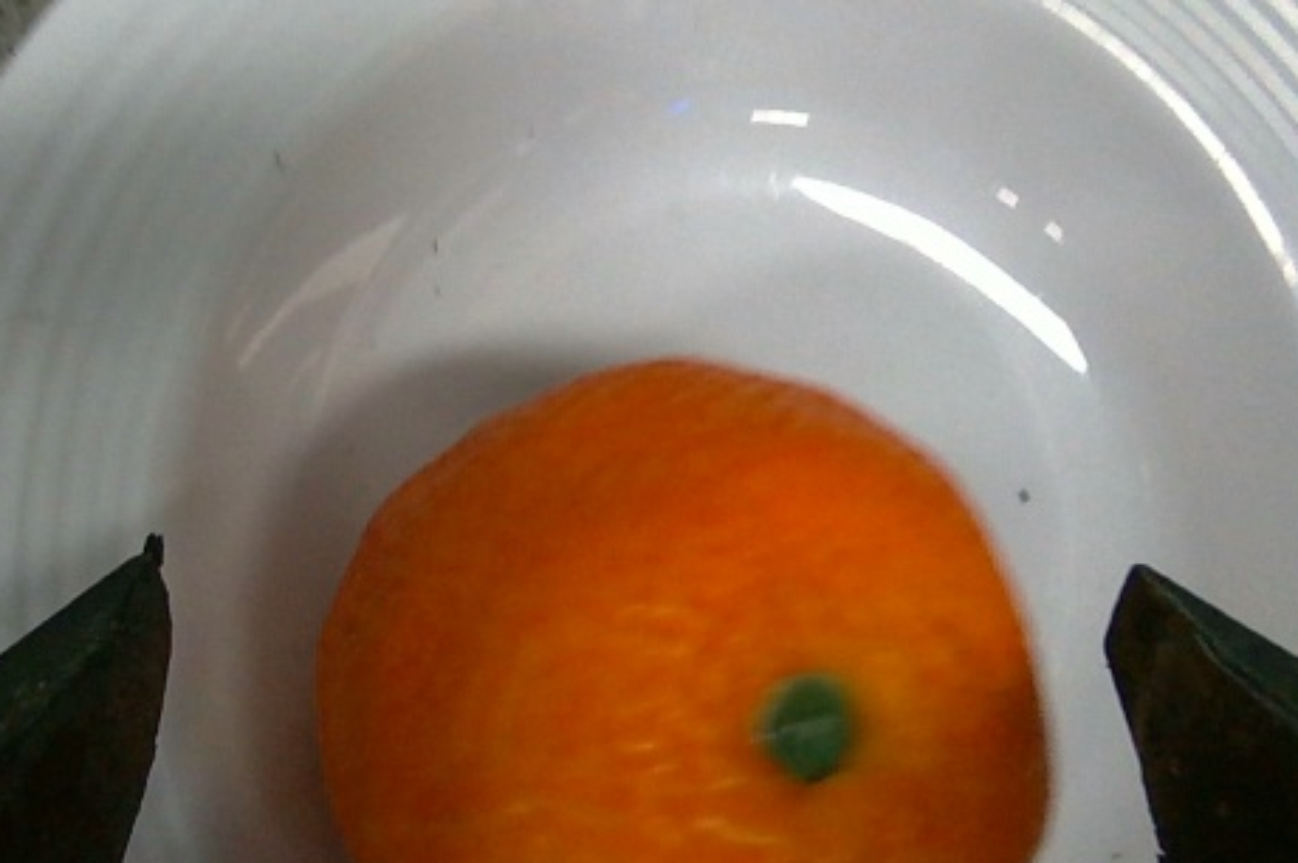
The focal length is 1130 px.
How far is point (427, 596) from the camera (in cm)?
9.8
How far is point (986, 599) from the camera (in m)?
0.095
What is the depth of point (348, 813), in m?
0.100
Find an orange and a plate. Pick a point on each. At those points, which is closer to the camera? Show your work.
Orange: pixel (684, 734), depth ~ 8.4 cm
Plate: pixel (791, 43), depth ~ 15.7 cm
Comparison: 8.4 < 15.7
Closer: orange
